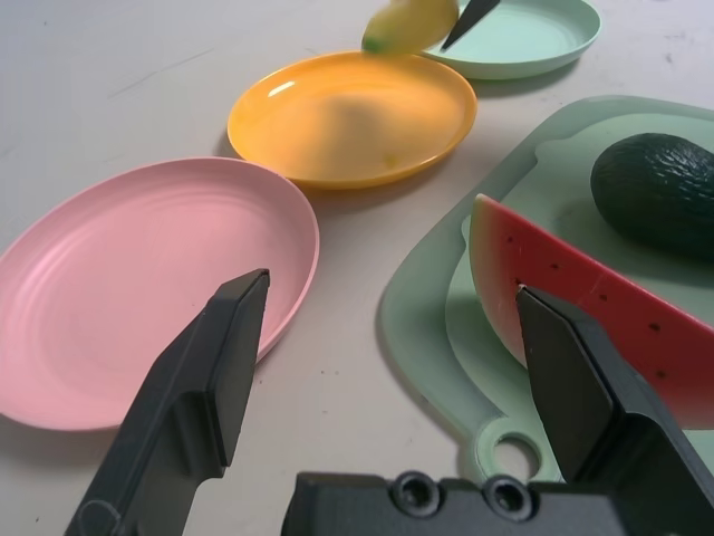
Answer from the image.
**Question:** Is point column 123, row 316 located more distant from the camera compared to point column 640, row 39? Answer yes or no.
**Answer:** no

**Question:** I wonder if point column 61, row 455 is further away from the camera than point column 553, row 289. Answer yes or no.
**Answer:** yes

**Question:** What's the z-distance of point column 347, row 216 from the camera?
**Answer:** about 29 cm

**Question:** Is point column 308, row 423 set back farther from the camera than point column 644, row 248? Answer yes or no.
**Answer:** no

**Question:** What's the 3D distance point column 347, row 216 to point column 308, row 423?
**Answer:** about 14 cm

